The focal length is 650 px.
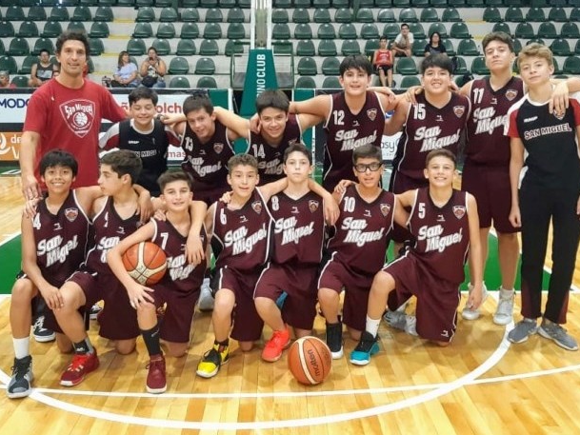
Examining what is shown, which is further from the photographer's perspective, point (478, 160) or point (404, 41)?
point (404, 41)

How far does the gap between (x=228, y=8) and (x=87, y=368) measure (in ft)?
41.8

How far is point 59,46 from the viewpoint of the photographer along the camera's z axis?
3677 mm

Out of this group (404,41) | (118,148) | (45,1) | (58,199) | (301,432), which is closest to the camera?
(301,432)

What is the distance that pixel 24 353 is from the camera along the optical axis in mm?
3177

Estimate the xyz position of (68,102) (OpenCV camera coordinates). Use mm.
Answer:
(-1290, -670, 3798)

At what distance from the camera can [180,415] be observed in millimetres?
2903

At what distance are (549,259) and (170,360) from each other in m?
3.39

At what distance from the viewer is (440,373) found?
335 cm

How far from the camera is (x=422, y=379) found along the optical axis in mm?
3282

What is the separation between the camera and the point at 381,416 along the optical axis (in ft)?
9.47

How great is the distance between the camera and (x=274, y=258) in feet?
12.1

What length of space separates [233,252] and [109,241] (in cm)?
68

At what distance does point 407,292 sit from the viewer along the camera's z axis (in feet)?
12.1

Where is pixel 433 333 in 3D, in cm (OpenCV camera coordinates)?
(81, 65, 369)

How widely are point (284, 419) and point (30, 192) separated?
1761 millimetres

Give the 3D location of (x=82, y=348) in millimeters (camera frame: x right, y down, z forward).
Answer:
(-1071, 678, 3369)

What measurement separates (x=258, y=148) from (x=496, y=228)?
60.8 inches

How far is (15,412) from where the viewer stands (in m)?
2.93

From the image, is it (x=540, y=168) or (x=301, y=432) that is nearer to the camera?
(x=301, y=432)

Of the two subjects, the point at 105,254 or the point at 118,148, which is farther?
the point at 118,148

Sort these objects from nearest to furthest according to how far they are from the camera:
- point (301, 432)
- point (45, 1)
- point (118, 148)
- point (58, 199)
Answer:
point (301, 432) < point (58, 199) < point (118, 148) < point (45, 1)

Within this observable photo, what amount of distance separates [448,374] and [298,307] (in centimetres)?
87
